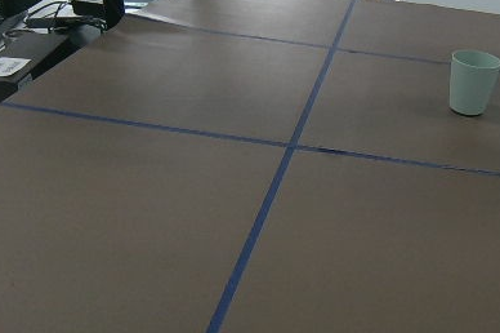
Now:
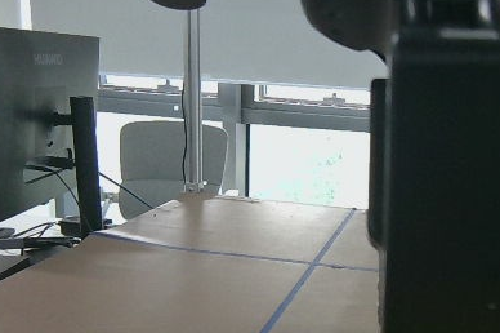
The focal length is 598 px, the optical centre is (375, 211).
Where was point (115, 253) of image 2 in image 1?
[151, 34]
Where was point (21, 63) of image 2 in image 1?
out of view
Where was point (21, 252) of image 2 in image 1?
[48, 30]
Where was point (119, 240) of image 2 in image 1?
[151, 22]
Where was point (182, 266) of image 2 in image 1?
[218, 47]
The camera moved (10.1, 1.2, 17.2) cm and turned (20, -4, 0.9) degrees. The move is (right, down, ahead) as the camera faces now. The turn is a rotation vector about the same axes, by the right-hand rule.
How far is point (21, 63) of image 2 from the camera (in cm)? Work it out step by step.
Match in image 1: out of view, so can't triangulate
Depth ≈ 100.1 cm
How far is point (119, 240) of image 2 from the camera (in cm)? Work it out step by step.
Match in image 1: (151, 22)
Lens distortion: small
Without the rotation = (151, 22) rotated by (-20, 4, -0.9) degrees = (205, 241)
Parallax in x = 205 - 119 = 86 px
Pixels from centre = 205 - 375 = -170 px
Depth = (focal length * move right - pixels from centre * move ahead) / parallax = (598 * 10.1 - (-170) * 17.2) / 86 = (6039.8 - (-2924)) / 86 = 8963.8 / 86 = 104.2 cm
